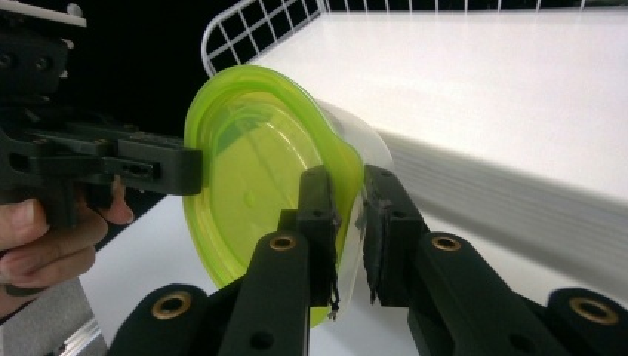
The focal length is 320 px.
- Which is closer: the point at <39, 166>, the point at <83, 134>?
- The point at <39, 166>.
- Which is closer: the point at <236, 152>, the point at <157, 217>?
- The point at <236, 152>.
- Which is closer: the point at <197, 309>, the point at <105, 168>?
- The point at <197, 309>.
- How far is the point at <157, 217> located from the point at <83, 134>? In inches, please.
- 14.9 in.
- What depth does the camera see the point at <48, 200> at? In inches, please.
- 6.9 in.
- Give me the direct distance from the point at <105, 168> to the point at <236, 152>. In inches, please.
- 2.4 in.
